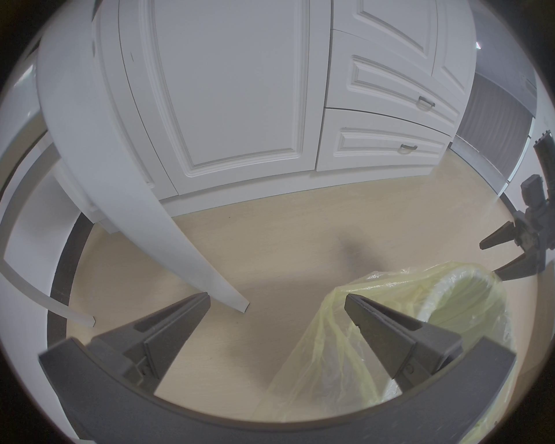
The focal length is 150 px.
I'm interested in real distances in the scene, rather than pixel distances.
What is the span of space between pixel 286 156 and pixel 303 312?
372 mm

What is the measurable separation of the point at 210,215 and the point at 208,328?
31.0 centimetres

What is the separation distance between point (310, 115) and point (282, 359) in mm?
511

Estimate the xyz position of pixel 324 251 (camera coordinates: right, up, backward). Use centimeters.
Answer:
(11.7, -7.3, -36.0)

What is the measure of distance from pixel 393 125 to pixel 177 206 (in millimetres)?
722

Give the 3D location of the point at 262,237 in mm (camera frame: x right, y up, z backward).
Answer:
(-39, -41, -387)

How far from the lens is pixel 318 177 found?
0.46m

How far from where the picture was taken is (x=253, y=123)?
11.38 inches

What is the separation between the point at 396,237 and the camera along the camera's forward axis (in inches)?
14.67

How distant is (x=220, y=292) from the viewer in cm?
15.7

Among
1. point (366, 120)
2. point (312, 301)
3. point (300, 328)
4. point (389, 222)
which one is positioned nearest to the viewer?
point (300, 328)

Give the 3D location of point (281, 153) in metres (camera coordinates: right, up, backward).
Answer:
(0.012, 0.176, -0.364)

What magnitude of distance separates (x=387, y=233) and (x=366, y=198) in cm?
15.4

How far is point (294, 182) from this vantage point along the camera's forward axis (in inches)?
18.06

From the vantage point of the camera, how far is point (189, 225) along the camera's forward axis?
0.42 meters

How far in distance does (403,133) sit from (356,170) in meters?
0.23

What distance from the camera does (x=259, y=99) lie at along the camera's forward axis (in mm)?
251

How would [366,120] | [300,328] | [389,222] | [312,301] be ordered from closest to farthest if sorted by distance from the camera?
[300,328], [312,301], [366,120], [389,222]

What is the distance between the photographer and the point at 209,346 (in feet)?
0.73

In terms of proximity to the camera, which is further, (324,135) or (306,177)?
(306,177)

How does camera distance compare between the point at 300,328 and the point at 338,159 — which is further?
the point at 338,159

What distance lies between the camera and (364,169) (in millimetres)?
480

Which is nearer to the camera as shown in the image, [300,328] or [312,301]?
[300,328]
